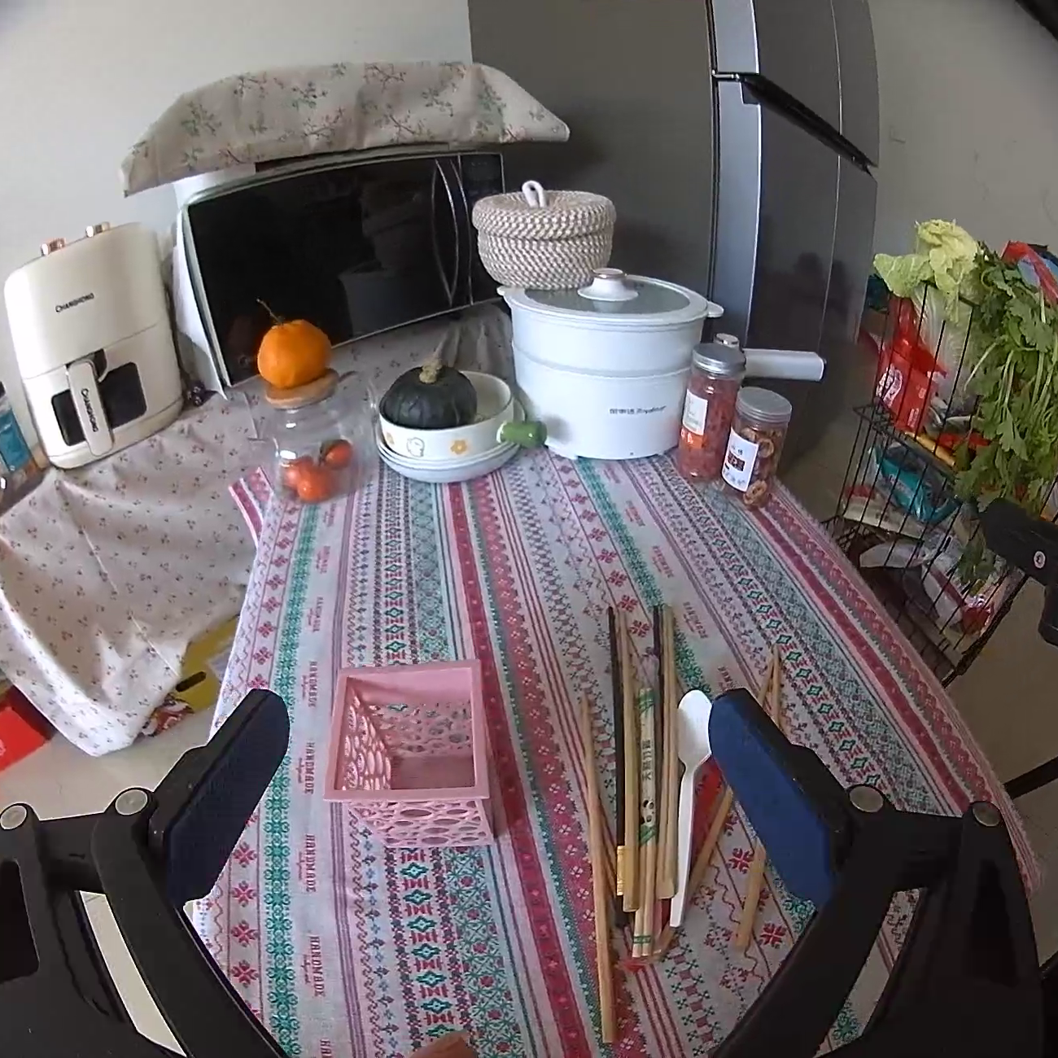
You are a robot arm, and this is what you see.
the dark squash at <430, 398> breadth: 100 millimeters
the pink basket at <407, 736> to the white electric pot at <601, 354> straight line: 387 millimeters
